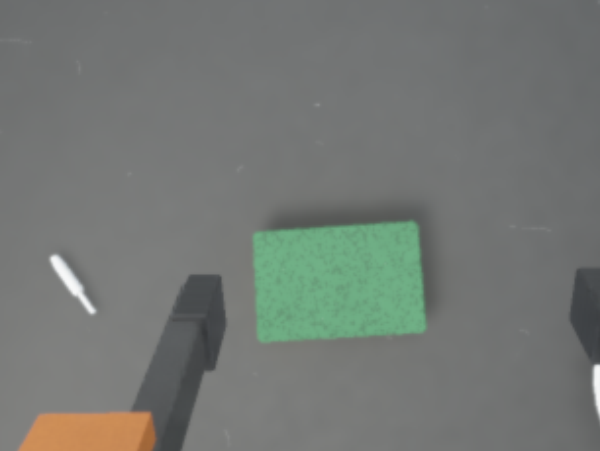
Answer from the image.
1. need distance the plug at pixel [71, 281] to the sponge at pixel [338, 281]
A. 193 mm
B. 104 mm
A. 193 mm
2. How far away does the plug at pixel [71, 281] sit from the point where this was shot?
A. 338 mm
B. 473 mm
B. 473 mm
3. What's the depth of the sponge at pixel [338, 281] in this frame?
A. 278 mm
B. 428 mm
B. 428 mm
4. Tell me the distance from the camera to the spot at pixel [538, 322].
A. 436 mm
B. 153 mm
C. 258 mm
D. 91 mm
A. 436 mm
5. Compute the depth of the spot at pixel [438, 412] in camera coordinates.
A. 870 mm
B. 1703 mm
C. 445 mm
C. 445 mm
